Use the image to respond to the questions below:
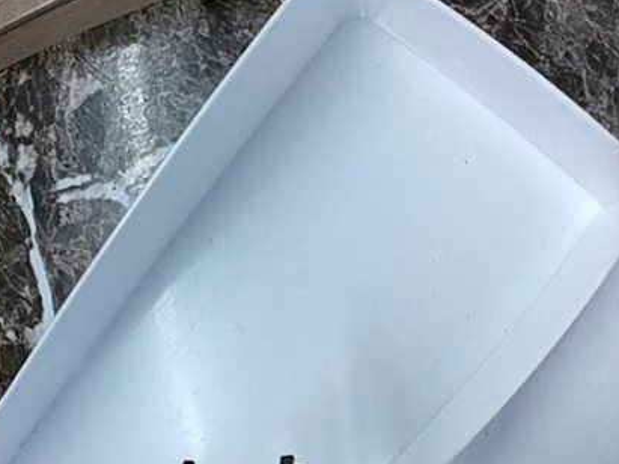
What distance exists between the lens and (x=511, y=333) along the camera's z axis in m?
0.14

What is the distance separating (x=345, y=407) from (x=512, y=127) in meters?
0.10

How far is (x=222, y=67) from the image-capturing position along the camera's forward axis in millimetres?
160

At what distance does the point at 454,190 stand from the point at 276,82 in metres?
0.06

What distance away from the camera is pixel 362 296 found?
15.1cm

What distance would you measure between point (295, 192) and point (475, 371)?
7.6 centimetres

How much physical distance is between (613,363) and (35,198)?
8.04 inches

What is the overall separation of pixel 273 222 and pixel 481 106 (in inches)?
2.84

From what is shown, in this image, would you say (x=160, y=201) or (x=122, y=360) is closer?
(x=160, y=201)

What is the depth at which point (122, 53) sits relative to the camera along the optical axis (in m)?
0.17

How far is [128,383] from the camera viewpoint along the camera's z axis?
0.16m

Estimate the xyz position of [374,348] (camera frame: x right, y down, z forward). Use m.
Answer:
(0.020, 0.034, 0.150)

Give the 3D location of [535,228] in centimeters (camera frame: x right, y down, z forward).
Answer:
(6.8, -0.1, 14.5)

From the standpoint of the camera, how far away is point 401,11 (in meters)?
0.13

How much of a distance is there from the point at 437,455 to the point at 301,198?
88mm

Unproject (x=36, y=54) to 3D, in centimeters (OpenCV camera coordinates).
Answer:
(-10.2, -6.8, 17.0)

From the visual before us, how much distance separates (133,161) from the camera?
0.16m

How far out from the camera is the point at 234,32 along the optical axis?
0.16 m

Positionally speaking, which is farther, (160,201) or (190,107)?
(190,107)

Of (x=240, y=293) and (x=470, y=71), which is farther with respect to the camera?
(x=240, y=293)

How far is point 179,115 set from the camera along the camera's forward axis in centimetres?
16.2
